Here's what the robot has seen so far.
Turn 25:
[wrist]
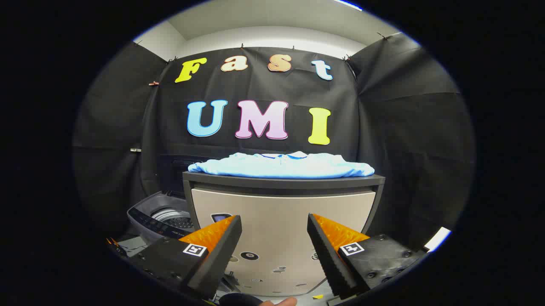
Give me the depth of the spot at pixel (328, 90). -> 92.2 cm
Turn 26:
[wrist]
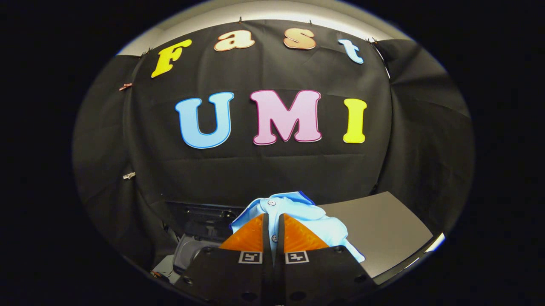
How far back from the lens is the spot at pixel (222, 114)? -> 61.5 cm
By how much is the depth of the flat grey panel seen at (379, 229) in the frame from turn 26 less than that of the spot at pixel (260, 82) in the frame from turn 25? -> 58.0 cm
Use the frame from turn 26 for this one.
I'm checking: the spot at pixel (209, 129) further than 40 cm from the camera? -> Yes
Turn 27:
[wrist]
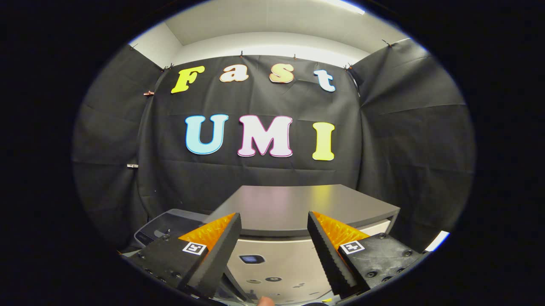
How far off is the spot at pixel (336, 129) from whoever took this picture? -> 80.1 cm
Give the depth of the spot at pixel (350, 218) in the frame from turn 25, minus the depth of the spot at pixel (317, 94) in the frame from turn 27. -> -57.4 cm
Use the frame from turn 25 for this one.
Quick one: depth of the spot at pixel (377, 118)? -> 75.9 cm
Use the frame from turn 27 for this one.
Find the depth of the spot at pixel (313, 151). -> 78.5 cm
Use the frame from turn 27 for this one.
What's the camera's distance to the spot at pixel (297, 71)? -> 77.9 cm
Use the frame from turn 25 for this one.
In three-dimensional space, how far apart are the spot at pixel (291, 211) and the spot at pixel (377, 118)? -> 98.5 cm
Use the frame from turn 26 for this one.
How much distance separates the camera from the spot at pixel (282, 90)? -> 60.7 cm
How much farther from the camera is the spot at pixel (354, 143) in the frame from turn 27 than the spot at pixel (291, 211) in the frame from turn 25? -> 58.0 cm
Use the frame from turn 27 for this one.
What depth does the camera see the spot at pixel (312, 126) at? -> 78.5 cm
